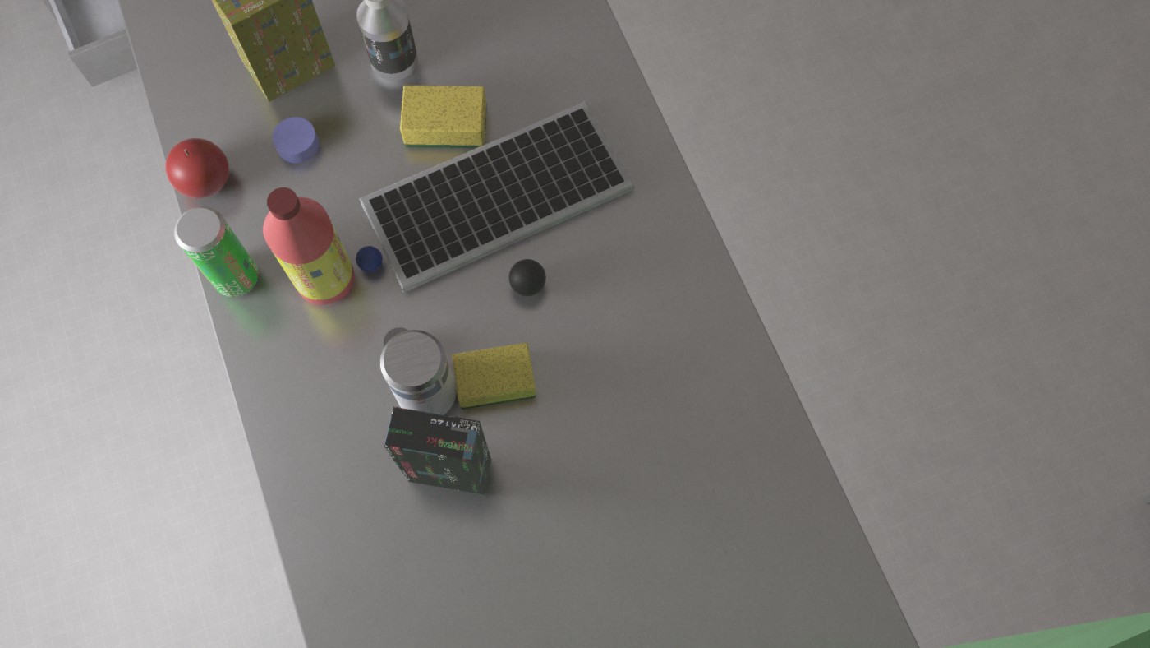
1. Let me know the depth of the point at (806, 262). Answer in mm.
Maybe 2122 millimetres.
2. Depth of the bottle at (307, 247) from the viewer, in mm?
About 1080 millimetres.
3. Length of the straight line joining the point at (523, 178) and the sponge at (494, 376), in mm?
About 255 millimetres apart.
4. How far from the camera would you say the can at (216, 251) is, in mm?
That's 1102 millimetres.
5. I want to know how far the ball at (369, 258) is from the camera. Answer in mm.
Depth: 1199 millimetres.
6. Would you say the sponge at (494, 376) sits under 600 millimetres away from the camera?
nope
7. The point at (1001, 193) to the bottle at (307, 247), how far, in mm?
They're about 1610 millimetres apart.
